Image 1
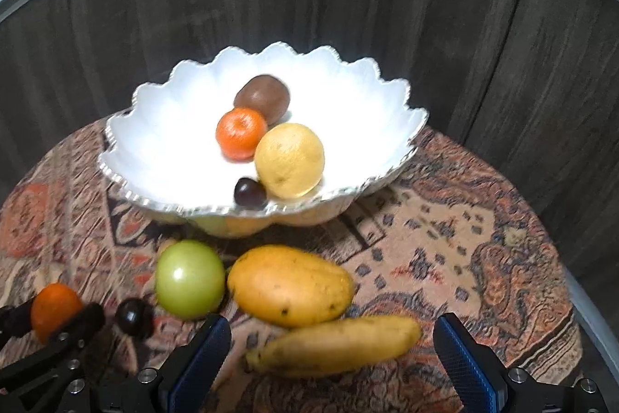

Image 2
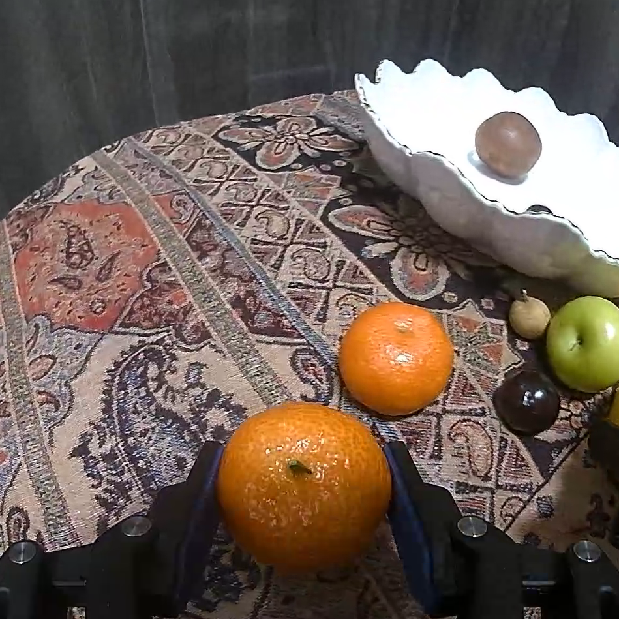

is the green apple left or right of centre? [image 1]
left
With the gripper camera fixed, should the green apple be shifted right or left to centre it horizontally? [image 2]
left
